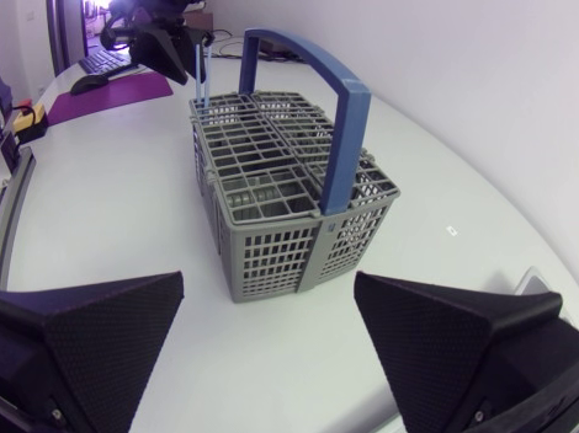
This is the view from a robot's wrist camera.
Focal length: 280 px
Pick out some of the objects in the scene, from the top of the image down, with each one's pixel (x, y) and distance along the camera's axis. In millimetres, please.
- keyboard: [101, 62], 818 mm
- black computer mouse: [88, 83], 616 mm
- purple mat: [131, 89], 640 mm

